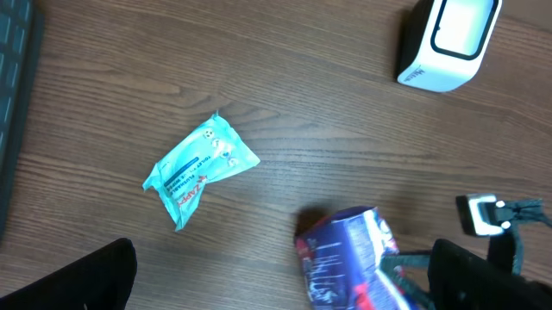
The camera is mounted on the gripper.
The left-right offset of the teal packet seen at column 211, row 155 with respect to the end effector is 7.6 centimeters to the left.
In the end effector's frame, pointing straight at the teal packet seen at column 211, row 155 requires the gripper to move down.
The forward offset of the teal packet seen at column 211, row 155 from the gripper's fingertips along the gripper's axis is 22.4 centimeters.
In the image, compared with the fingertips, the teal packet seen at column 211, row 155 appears higher.
